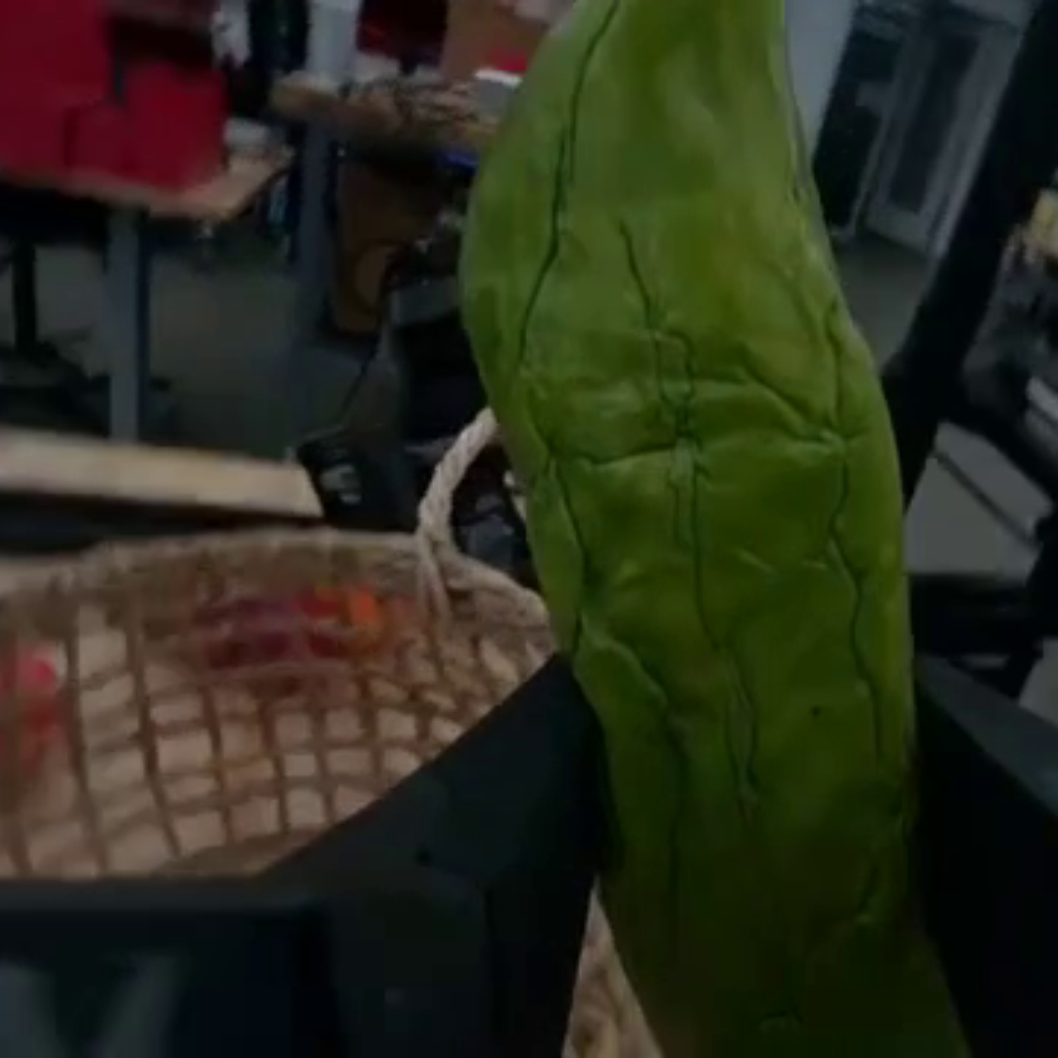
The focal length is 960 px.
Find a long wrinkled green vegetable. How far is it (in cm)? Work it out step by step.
Position in the image: (677, 365)
Opposite edges: (541, 581), (901, 494)
Size in the image = sqrt((901 - 541)**2 + (581 - 494)**2) = 370 px
Real size ~ 3.5 cm
Distance from the camera = focal length * real size / size in the image = 960 * 3.5 / 370 = 9.1 cm
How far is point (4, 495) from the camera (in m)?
0.709
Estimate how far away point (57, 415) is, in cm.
254.5
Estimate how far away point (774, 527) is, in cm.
8.4
